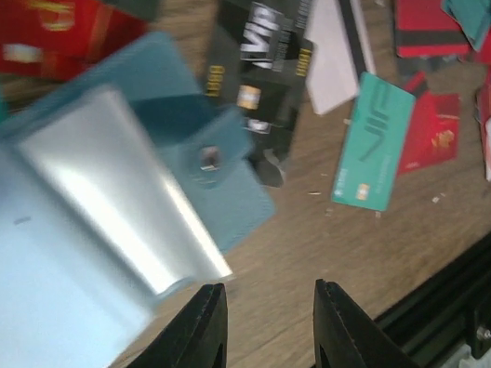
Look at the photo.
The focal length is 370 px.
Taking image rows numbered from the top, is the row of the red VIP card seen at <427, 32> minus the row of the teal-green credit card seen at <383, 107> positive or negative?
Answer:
negative
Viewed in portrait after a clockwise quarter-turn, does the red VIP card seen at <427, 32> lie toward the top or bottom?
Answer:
bottom
